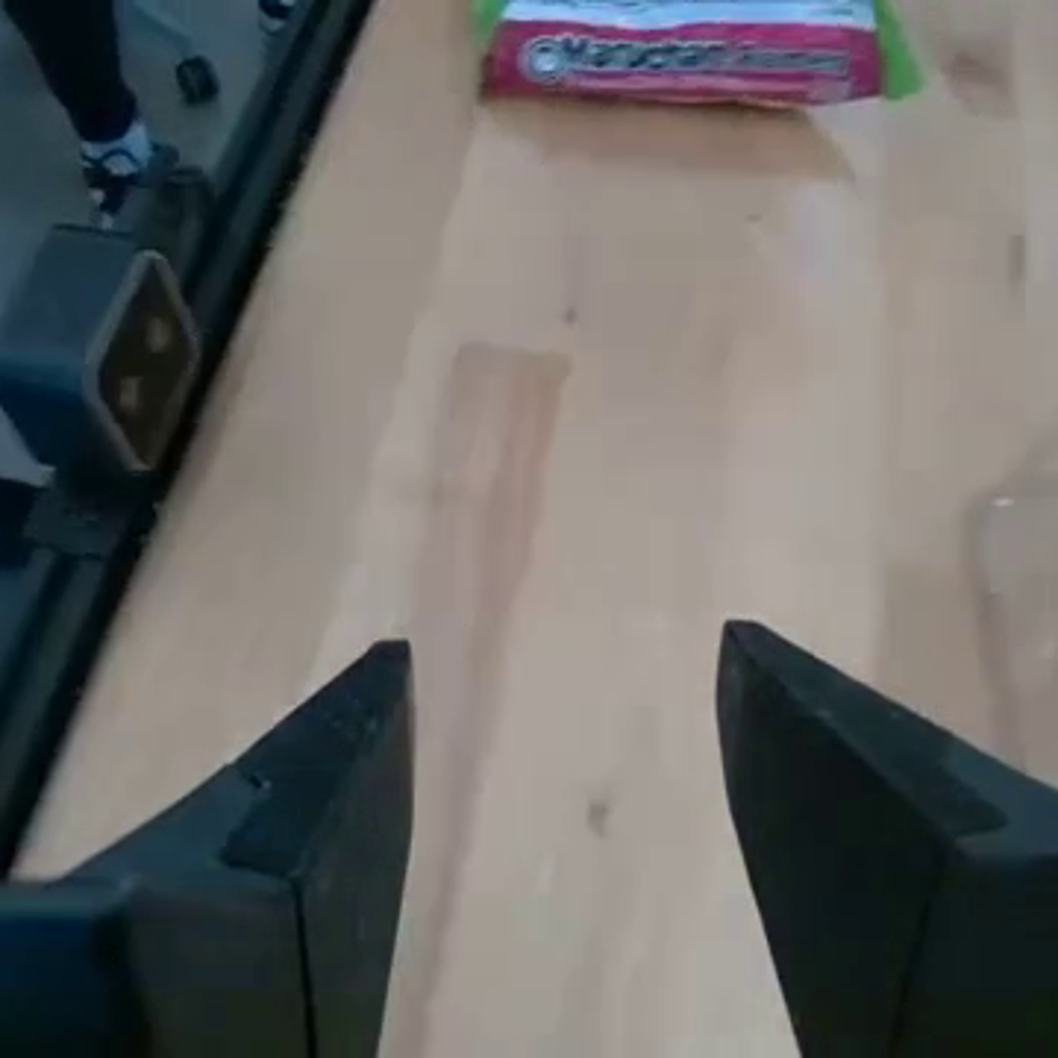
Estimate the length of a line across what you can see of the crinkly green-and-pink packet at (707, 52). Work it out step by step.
Real size ≈ 15.3 cm
Endpoints: (483, 52), (909, 52)
Size in pixels = 909 − 483 = 426 px
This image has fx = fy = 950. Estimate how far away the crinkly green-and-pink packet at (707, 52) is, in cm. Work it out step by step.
Distance = focal length × real size / size in pixels = 950 × 15.3 / 426 = 34.1 cm
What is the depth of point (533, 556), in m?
0.25
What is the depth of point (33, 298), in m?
0.21
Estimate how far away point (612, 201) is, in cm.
31.0
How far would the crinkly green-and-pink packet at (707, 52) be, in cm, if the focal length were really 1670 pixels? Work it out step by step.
Distance = focal length × real size / size in pixels = 1670 × 15.3 / 426 = 60.0 cm
